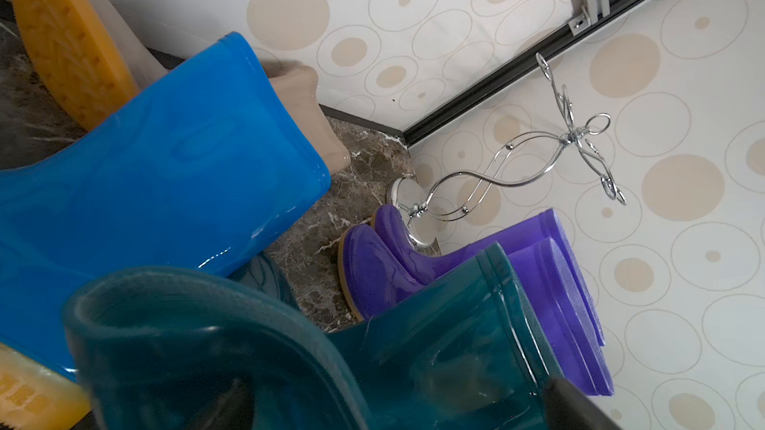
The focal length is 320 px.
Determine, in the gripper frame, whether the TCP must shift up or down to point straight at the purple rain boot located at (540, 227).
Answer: Down
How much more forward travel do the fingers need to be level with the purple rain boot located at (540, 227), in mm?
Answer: About 289mm
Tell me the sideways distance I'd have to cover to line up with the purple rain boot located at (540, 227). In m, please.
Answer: Right: 0.183m
